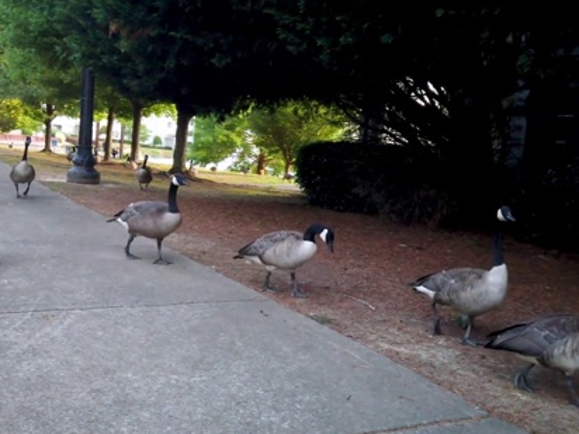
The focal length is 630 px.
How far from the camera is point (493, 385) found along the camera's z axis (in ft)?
15.0

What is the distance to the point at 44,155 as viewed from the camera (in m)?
33.6

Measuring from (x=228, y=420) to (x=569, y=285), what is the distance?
19.2ft

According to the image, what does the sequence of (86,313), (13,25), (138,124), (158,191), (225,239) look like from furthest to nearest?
(138,124) → (13,25) → (158,191) → (225,239) → (86,313)

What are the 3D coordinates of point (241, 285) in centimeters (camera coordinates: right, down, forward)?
(-53, 75, 697)

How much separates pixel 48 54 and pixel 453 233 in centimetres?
1766

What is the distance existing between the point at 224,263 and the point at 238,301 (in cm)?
200

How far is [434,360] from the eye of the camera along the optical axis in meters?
5.04

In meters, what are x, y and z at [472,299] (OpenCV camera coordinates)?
(1.54, 0.70, 5.19)

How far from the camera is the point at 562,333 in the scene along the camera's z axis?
429 centimetres

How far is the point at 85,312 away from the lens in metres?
5.47

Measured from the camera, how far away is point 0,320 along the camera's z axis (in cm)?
510

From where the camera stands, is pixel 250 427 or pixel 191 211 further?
pixel 191 211

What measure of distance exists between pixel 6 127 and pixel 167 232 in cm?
4334

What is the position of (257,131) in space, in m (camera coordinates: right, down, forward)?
(-1.62, -4.44, 33.09)

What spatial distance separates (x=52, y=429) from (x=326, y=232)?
3.38m

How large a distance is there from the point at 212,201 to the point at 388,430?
12.0 metres

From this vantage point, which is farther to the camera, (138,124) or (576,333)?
(138,124)

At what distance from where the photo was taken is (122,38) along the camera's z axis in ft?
39.3

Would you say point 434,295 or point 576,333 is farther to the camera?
point 434,295

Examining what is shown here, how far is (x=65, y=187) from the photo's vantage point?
1537cm

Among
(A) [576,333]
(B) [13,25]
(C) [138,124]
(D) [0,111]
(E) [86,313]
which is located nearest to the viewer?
(A) [576,333]

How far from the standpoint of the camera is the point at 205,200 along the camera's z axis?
50.9 feet
